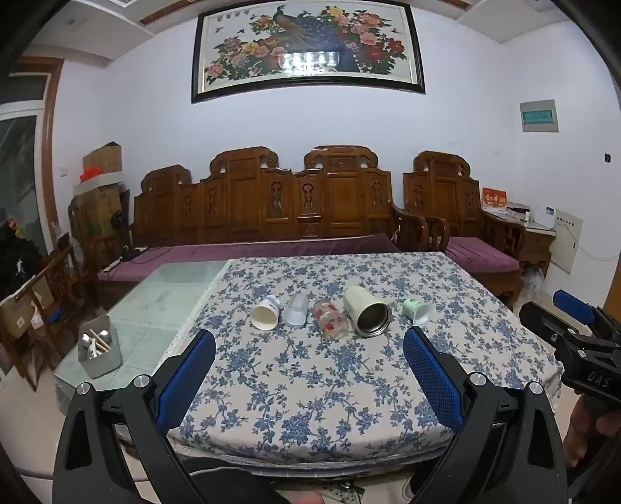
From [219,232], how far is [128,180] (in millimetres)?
1146

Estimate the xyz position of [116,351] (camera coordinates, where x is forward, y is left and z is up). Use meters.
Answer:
(0.434, 0.500, -0.226)

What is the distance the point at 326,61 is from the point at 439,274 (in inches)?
65.26

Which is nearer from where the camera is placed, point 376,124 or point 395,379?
point 395,379

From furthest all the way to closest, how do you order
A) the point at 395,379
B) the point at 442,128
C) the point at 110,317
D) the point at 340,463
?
the point at 442,128
the point at 110,317
the point at 395,379
the point at 340,463

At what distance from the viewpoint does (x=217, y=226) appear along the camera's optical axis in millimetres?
1673

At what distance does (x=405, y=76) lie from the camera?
129.9 centimetres

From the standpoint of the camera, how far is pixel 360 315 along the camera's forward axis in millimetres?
511

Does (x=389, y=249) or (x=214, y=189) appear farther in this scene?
(x=214, y=189)

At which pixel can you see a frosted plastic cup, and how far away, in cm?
[296, 310], 58.2 cm

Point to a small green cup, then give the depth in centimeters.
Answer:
(417,311), 55.8 centimeters

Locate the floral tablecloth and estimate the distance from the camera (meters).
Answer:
(311, 388), 0.410 meters

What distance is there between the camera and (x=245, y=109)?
1463 mm

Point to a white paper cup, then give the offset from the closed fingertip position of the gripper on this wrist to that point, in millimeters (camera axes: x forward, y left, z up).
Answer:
[265, 313], offset (441, 111, -88)

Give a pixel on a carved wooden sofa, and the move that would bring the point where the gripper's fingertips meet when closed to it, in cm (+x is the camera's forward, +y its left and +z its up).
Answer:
(272, 206), offset (151.0, 26.9, 44.2)

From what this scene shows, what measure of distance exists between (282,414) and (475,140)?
2207 mm

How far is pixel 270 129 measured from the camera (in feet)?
4.99

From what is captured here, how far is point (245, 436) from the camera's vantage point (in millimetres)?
306

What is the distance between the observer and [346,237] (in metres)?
1.61

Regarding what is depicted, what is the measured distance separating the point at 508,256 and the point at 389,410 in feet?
4.65

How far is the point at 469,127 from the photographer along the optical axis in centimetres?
141.0

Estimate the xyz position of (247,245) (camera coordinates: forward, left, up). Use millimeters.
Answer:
(1581, 430, 123)
